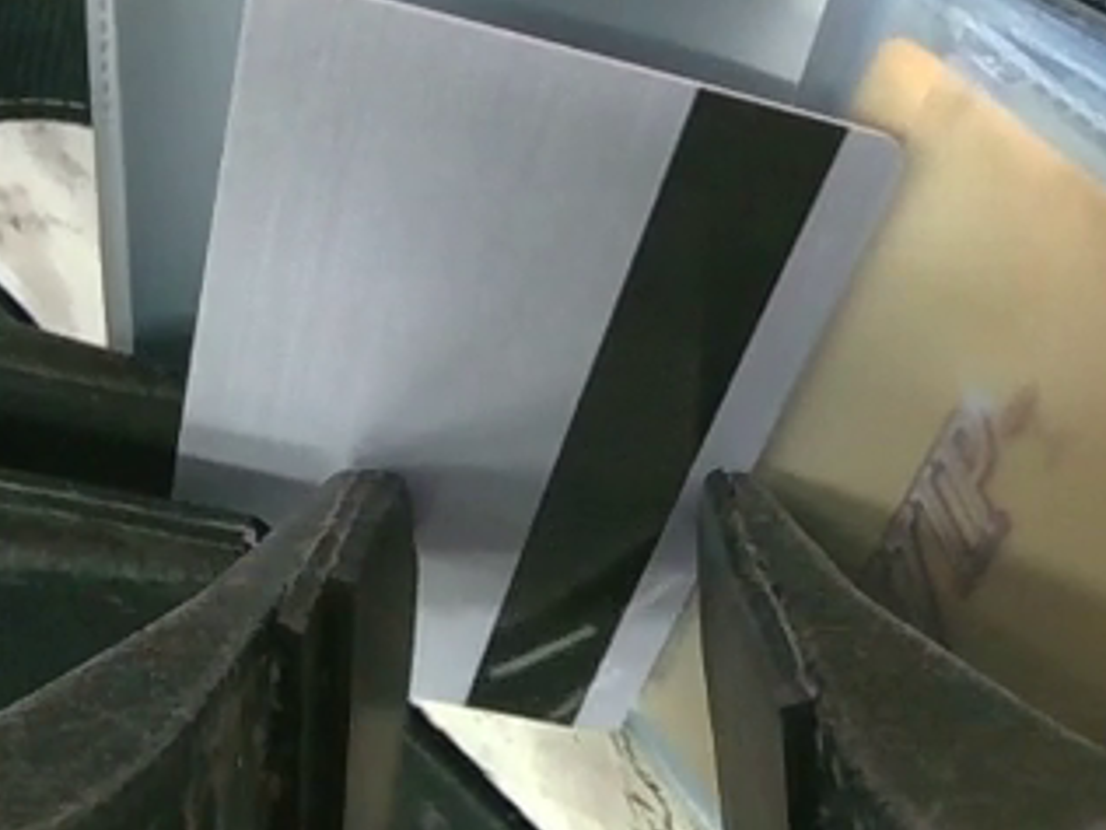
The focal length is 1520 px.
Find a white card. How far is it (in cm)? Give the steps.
Pixel: (540, 232)
Edges: (200, 295), (761, 444)
Size in the image = √((761 - 200)² + (444 - 295)²) = 580 px
True size ≈ 5.4 cm
Depth = focal length × true size / size in the image = 1520 × 5.4 / 580 = 14.2 cm
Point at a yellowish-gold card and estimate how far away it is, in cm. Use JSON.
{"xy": [1086, 464], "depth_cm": 12.1}
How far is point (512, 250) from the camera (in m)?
0.13
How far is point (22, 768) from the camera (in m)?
0.08
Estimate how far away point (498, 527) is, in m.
0.15
